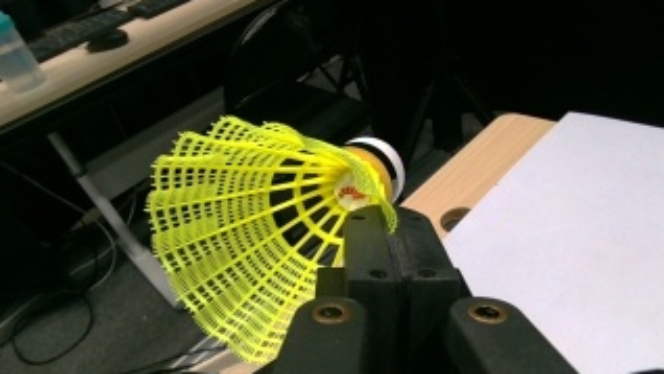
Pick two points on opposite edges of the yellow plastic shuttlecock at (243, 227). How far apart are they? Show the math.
Real span ≈ 6.8 cm
Opposite edges: (180, 296), (322, 143)
Apparent span = √((322 - 180)² + (296 - 143)²) = 209 px
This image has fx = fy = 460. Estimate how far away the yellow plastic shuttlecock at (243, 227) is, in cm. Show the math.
Distance from the camera = focal length × real span / apparent span = 460 × 6.8 / 209 = 15.0 cm
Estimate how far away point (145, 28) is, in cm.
108.3
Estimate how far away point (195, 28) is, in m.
0.996
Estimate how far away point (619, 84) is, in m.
1.100
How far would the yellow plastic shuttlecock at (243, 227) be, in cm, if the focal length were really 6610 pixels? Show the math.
Distance from the camera = focal length × real span / apparent span = 6610 × 6.8 / 209 = 215.1 cm
